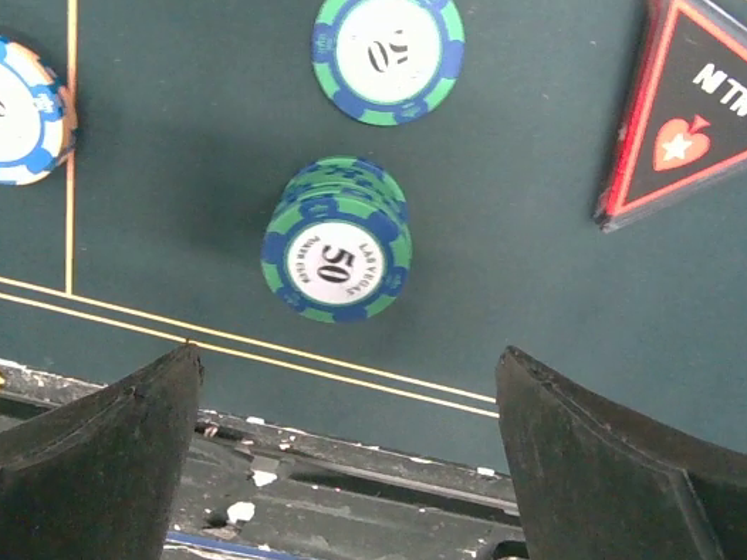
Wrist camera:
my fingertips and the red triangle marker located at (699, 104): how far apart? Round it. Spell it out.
five inches

